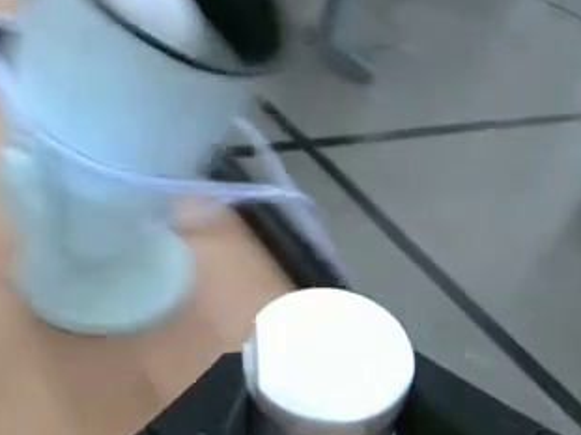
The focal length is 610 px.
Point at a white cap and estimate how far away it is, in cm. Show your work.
Position in the image: (327, 351)
Opposite edges: (245, 364), (413, 364)
Apparent size = 413 - 245 = 168 px
True size ~ 2.6 cm
Distance from the camera = focal length * true size / apparent size = 610 * 2.6 / 168 = 9.4 cm
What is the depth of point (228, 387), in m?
0.089
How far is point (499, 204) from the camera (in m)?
2.265
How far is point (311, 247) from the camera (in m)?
0.401
